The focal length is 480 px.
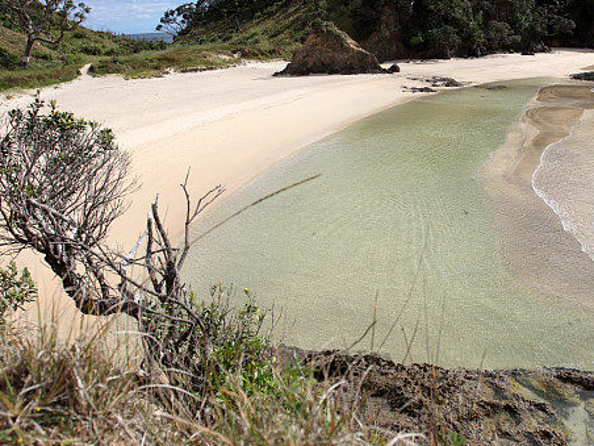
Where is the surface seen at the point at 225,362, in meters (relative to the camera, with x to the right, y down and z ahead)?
(-0.48, 0.98, 3.58)

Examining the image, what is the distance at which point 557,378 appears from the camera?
4.08 meters

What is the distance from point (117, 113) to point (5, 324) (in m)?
14.5

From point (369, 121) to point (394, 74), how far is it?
12.6 m

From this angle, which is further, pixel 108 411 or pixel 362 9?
pixel 362 9

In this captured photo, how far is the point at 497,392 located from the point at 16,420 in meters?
3.35

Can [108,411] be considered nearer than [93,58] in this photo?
Yes

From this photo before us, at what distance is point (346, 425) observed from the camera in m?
2.26

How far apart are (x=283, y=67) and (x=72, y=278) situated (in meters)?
30.3

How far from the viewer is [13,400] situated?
2.42 m

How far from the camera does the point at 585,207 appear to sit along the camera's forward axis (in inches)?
290

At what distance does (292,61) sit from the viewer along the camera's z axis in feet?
93.5

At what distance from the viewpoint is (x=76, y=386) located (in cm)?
250

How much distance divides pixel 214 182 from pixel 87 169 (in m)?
5.26

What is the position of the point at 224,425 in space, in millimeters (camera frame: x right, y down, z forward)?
(-324, 958, 2434)

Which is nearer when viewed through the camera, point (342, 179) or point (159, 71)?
point (342, 179)

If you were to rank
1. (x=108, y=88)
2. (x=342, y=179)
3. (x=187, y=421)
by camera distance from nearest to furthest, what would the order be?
(x=187, y=421) → (x=342, y=179) → (x=108, y=88)

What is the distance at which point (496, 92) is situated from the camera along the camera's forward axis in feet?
67.8

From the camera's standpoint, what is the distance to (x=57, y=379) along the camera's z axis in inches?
97.7

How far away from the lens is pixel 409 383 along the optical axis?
4075 millimetres

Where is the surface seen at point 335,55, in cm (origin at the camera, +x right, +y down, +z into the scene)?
(239, -996, 2761)

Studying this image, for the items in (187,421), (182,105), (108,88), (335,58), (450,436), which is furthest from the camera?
(335,58)

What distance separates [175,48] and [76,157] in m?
37.3
